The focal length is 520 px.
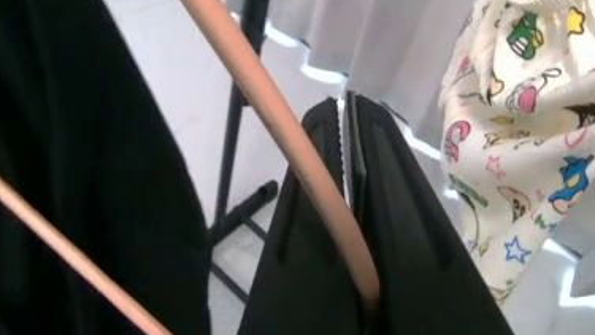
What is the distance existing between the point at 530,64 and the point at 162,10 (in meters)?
1.51

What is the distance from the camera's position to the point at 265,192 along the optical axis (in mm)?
1348

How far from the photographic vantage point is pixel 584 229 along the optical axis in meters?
1.20

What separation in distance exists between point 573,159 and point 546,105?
0.05 meters

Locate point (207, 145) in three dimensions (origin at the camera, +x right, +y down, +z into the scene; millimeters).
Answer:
(-252, -66, 1438)

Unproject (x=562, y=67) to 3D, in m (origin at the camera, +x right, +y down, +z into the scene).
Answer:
(0.218, -0.082, 0.413)

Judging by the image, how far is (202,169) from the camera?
138.3 cm

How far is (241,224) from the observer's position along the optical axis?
1.31 m

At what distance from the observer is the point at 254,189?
137.8 centimetres

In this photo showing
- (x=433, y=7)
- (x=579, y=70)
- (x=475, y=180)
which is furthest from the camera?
(x=433, y=7)

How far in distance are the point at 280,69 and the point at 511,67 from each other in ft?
4.16

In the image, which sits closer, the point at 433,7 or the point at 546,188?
the point at 546,188

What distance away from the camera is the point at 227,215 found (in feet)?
4.17

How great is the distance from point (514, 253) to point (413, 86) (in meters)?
1.10

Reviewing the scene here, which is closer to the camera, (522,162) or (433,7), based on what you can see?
(522,162)

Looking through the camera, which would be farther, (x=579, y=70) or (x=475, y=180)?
(x=475, y=180)

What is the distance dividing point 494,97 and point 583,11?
0.12 m

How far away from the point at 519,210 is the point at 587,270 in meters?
0.94

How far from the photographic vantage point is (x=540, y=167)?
445 mm

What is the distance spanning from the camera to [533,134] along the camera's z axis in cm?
45.1

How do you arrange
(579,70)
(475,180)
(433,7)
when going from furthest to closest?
(433,7) > (475,180) > (579,70)

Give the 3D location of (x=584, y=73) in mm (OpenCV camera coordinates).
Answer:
(222, -72, 387)

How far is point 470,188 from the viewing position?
0.56 m
